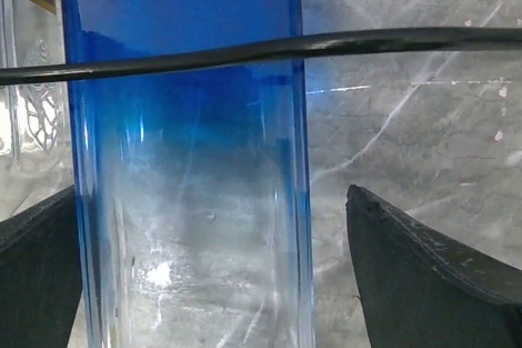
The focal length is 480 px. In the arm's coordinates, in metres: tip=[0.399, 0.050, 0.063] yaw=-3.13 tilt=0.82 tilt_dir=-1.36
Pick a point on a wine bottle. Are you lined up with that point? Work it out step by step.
Wine bottle: pixel (190, 147)
Going straight down, the gripper lands at: (222, 195)
Gap right in the picture ≈ -0.001 m
Gap up in the picture ≈ 0.018 m
Picture right, in the arm's axes = (cos(yaw), sin(yaw)) = (cos(-3.13), sin(-3.13)) = (-1.000, -0.012)
Picture up, in the arm's axes = (-sin(yaw), cos(yaw)) = (0.012, -1.000)
Move = gap right × picture right + gap up × picture up = -0.001 × (-1.000, -0.012) + 0.018 × (0.012, -1.000) = (0.001, -0.018) m
New position = tip + move = (0.399, 0.050) + (0.001, -0.018) = (0.400, 0.032) m
Length of the move = √(0.001² + (-0.018)²) = 0.018 m
Lined up (within 0.02 m)? 0.018 < 0.02, so yes
